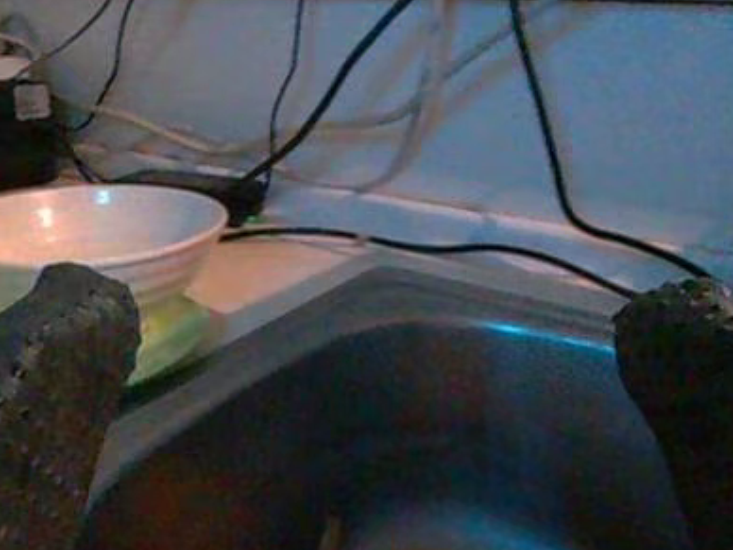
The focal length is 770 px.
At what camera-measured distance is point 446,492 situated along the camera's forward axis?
520 mm

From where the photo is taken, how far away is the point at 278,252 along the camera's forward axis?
0.596m

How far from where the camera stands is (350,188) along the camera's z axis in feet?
2.089

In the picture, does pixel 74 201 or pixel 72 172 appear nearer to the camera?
pixel 74 201

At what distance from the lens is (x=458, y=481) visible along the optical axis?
0.519 m

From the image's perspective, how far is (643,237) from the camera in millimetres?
523

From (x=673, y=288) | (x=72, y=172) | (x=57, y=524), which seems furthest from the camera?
(x=72, y=172)

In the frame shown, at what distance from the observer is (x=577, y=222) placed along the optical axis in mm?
476

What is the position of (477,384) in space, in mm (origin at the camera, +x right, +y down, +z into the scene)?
(71, 72, 503)

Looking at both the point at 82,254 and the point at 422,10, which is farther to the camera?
the point at 422,10

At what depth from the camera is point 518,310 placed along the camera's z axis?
508 mm

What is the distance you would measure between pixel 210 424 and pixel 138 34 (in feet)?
1.542

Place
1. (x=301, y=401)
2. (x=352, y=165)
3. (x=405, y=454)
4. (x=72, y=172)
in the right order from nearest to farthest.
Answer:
(x=301, y=401)
(x=405, y=454)
(x=352, y=165)
(x=72, y=172)

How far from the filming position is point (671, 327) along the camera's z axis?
9.3 cm

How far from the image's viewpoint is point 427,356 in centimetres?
50.0

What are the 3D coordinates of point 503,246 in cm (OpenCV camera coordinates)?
(10.1, -2.1, 57.4)

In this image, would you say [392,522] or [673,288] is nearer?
[673,288]

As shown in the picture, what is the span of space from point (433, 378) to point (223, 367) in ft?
0.500

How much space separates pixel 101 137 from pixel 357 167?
1.018 feet

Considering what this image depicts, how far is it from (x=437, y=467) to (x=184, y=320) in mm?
204

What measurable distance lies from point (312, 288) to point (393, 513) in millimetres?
160

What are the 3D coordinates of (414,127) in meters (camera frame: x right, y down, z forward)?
(0.036, -0.113, 0.580)

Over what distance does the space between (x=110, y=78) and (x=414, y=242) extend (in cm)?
36.8
